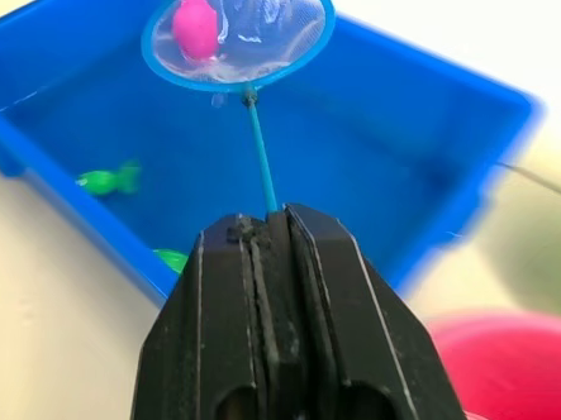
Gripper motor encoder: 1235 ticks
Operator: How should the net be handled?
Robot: Keep it level and move gently.
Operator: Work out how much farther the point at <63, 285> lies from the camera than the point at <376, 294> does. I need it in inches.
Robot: Approx. 8.0 inches
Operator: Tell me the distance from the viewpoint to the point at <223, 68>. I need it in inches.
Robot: Approx. 7.1 inches
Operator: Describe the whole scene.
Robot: A black gripper holds the thin handle of a small blue-rimmed net with a bright pink object in it. Behind it is a blue rectangular tub with small green objects inside, resting on a pale surface. Part of a pink, rounded object shows at the lower right.
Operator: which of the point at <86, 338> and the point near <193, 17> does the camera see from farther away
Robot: The point at <86, 338>
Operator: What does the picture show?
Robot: A black gripper is holding a small net with a pink object in it over a blue tub containing green objects.
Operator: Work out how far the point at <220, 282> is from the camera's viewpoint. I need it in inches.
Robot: Approx. 2.6 inches
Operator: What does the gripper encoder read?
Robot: 1235 ticks
